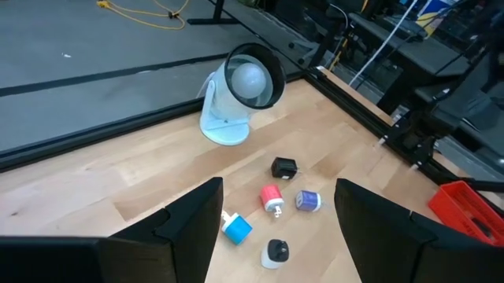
Input: What is the forward (approach-axis) distance from the jaw tips to the purple spool at (309, 201)?
Output: 0.291 meters
Input: On which side, left or right, of the fingers is the blue spool at (237, 229)?
Output: left
Input: How far forward must the end effector still travel before its fingertips draw even with the black block at (283, 167)?
Output: 0.341 meters
Input: What lateral and vertical jog brings the TCP onto the line toward the purple spool at (309, 201)?
Output: right 0.085 meters and down 0.194 meters
Input: how far is the red spool at (272, 195) in front of gripper along the direction its pointing
Output: 0.275 meters
Input: Project the fingertip-to-blue spool at (237, 229) vector onto the approach axis: how long is it?
Output: 0.202 meters
Input: The black block at (283, 167), left or right of the fingertips, and how much?
Output: right 0.044 meters
